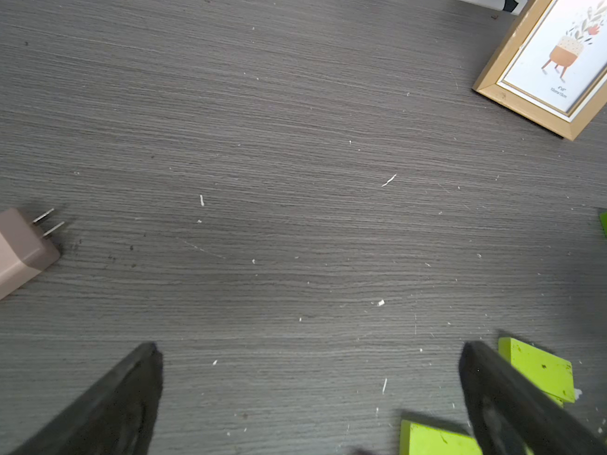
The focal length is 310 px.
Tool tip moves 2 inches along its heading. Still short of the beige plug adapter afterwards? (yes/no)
Yes
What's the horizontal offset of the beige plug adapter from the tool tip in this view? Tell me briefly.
7.6 inches to the left, more or less.
